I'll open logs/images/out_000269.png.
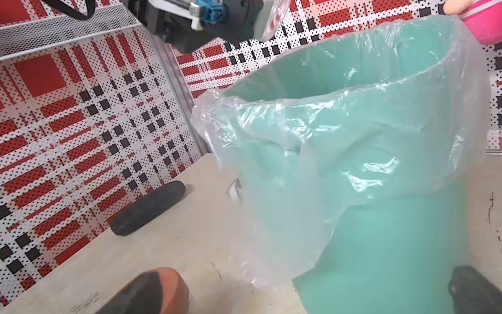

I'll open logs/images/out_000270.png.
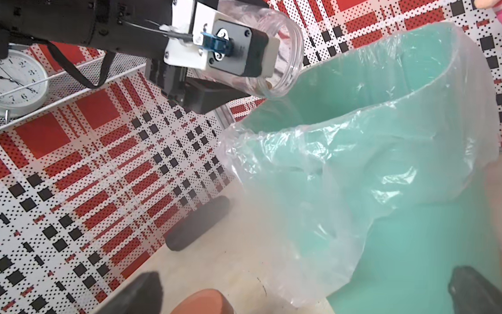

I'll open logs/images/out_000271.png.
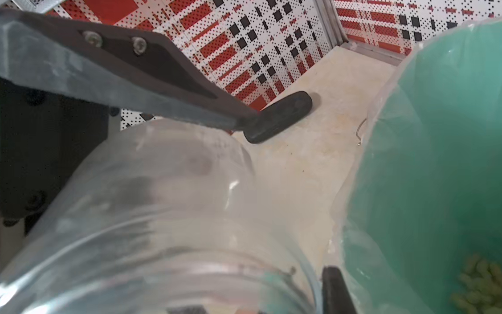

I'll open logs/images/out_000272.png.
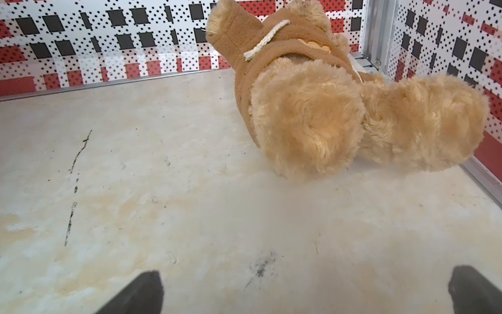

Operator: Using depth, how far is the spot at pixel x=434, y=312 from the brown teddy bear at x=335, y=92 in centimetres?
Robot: 15.2 cm
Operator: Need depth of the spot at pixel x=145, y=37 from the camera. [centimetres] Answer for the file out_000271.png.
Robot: 13.5 cm
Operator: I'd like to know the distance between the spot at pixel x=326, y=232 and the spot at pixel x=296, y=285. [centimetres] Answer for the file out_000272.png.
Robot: 4.7 cm
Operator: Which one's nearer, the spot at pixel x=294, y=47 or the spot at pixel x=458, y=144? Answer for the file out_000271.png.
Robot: the spot at pixel x=458, y=144
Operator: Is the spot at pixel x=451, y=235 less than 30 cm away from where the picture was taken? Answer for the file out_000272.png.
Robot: yep
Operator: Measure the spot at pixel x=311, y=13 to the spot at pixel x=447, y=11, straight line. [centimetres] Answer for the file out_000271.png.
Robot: 35.0 cm
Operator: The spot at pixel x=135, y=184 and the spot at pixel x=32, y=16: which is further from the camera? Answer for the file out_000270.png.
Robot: the spot at pixel x=135, y=184
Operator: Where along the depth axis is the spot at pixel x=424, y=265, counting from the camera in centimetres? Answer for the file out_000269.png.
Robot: 22.3 cm
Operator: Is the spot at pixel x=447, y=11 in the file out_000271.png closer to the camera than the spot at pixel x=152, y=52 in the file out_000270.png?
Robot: nope
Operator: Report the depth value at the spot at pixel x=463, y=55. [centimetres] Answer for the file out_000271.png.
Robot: 20.4 cm
